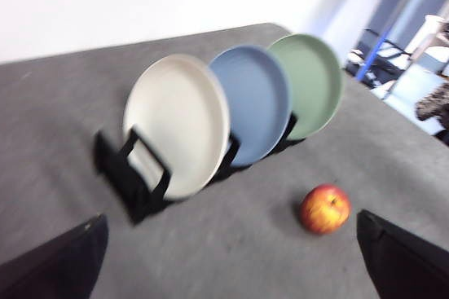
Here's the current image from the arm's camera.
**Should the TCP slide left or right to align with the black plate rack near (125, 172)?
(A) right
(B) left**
(B)

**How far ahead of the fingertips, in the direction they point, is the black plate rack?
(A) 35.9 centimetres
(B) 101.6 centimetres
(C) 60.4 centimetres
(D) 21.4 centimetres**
(A)

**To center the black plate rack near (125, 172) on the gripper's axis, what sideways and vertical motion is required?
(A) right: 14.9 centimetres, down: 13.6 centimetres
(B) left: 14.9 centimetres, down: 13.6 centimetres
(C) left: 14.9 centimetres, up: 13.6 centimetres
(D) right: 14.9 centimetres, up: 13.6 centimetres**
(B)

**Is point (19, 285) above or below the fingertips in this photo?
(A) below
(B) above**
(A)

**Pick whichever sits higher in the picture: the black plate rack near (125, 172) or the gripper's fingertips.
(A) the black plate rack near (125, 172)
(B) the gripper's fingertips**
(A)

